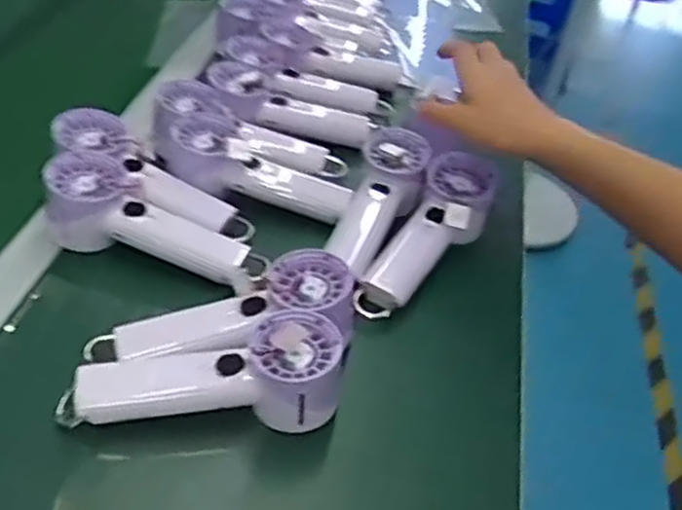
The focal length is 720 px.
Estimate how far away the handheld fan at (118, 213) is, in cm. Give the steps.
Opposite edges: (45, 205), (266, 260)
True span ≈ 19.5 cm
Apparent span = √((266 − 45)² + (260 − 205)²) = 228 px
Depth = focal length × true span / apparent span = 720 × 19.5 / 228 = 61.6 cm
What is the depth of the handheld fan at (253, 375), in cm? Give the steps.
Opposite edges: (79, 365), (342, 373)
True span ≈ 18.4 cm
Apparent span = √((342 − 79)² + (373 − 365)²) = 263 px
Depth = focal length × true span / apparent span = 720 × 18.4 / 263 = 50.4 cm
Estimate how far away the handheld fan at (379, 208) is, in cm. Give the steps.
Opposite edges: (407, 129), (351, 273)
True span ≈ 14.7 cm
Apparent span = √((407 − 351)² + (273 − 129)²) = 155 px
Depth = focal length × true span / apparent span = 720 × 14.7 / 155 = 68.3 cm
